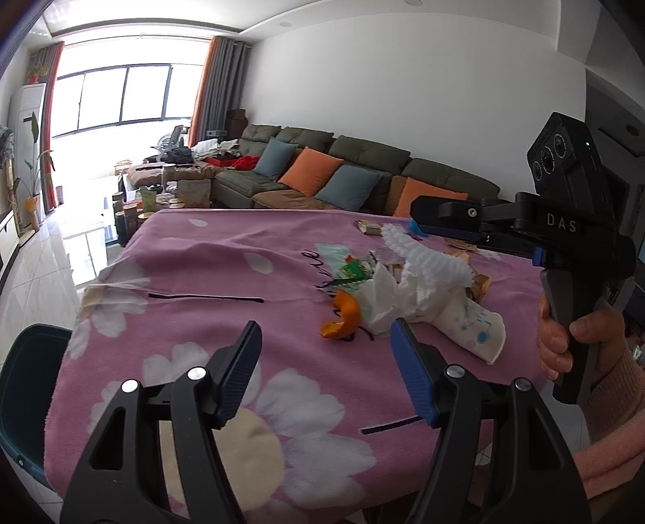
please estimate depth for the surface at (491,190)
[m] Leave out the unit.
1.313
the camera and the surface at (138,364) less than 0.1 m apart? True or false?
false
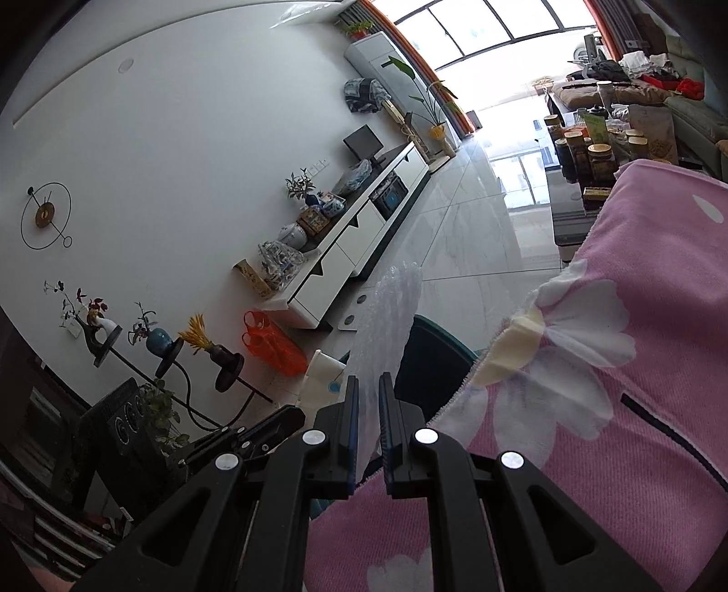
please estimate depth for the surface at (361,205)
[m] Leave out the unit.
1.839
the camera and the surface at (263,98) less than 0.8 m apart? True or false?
false
